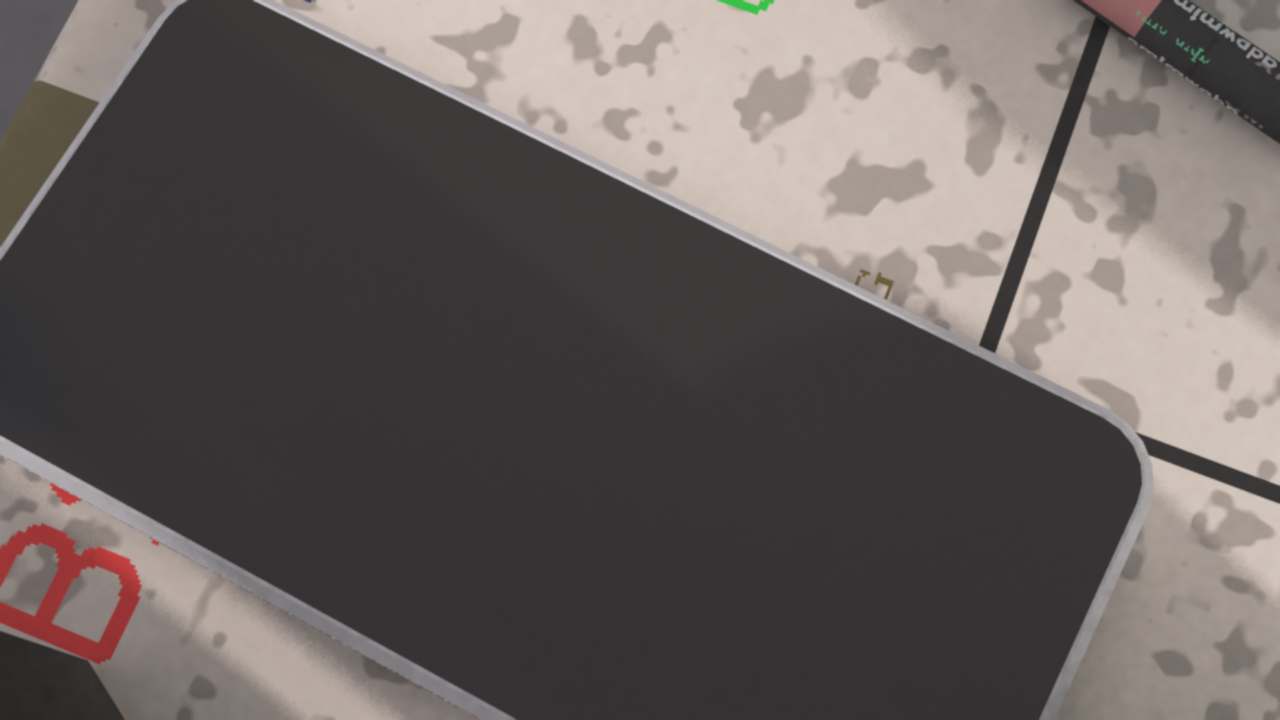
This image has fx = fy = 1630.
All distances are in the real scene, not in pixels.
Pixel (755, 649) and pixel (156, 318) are 0.090 metres apart.
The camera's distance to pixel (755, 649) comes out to 0.204 metres.
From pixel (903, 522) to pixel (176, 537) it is 0.093 metres.
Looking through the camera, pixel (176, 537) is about 0.209 metres away.
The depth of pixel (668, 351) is 0.215 metres.
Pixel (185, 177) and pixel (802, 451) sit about 0.092 metres from each other.
